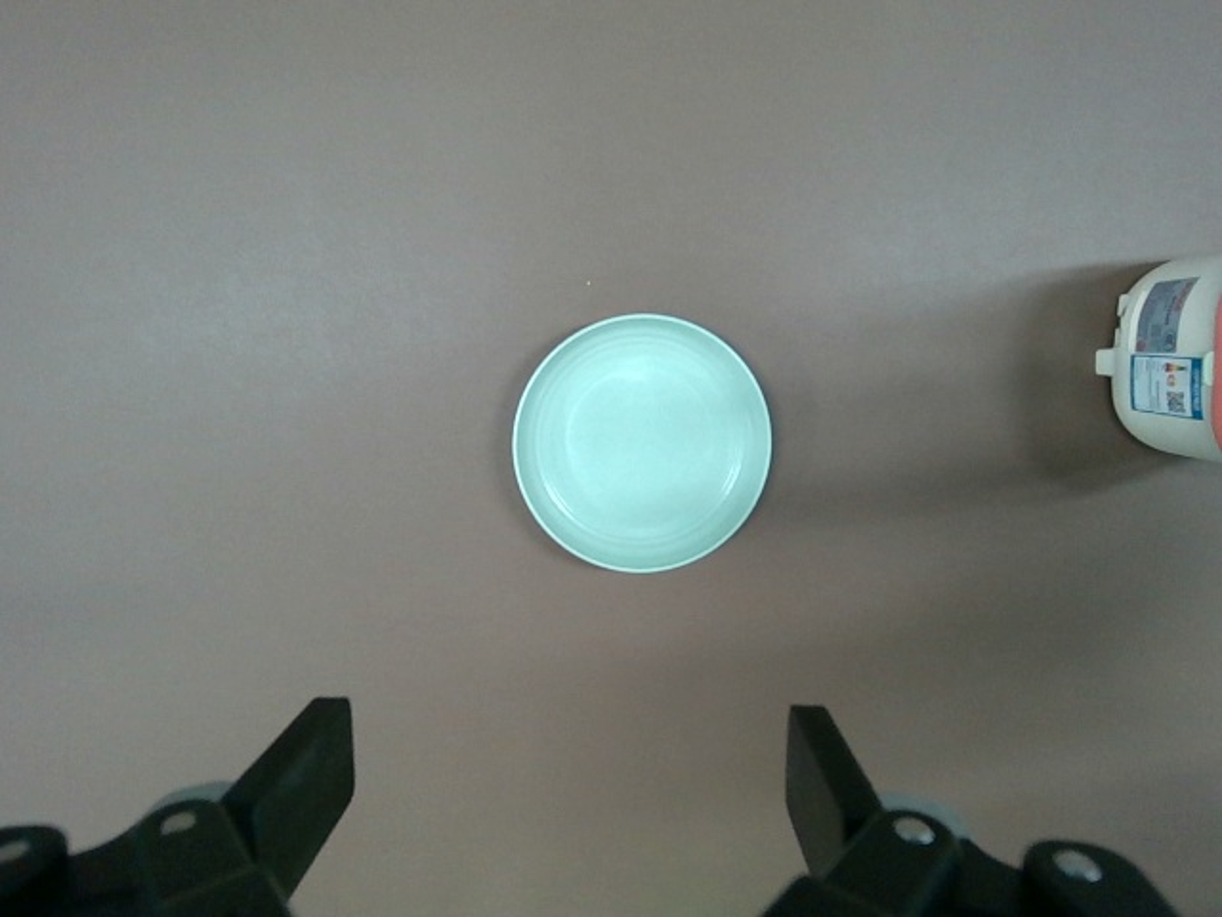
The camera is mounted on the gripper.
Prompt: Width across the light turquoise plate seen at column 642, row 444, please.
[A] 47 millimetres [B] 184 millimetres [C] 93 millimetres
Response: B

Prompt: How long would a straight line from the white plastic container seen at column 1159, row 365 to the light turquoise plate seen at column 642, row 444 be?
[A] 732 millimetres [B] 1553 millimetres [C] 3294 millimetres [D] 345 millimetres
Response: D

